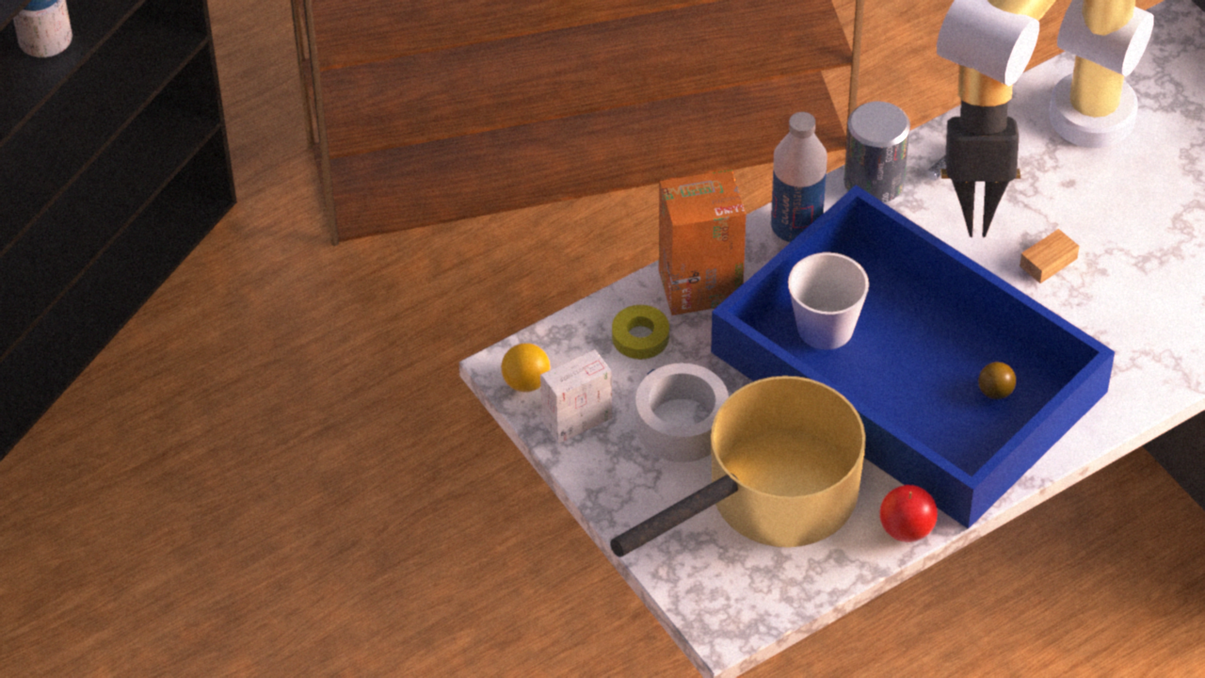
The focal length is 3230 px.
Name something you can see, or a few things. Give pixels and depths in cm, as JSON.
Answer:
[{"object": "can", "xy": [876, 150], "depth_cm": 383.1}]

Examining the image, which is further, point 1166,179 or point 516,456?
point 516,456

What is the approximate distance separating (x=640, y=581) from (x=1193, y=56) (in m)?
1.058

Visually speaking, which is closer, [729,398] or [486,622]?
[729,398]

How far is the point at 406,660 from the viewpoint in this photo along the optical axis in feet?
14.901

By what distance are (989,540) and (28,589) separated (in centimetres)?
138.1

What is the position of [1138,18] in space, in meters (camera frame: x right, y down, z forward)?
(0.636, -0.380, 3.834)

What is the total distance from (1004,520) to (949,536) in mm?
79

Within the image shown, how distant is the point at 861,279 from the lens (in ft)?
12.261

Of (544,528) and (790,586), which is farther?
(544,528)

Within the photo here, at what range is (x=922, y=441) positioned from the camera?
3682 mm

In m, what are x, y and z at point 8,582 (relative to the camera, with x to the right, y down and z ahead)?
(-0.851, 0.348, 4.632)

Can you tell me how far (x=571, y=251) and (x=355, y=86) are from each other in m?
0.420

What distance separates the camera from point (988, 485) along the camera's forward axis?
357.8cm

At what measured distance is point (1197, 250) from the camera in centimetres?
386.0

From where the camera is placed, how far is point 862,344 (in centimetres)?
377.1

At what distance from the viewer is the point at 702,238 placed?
3.707 metres

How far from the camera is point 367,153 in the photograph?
513.5 centimetres
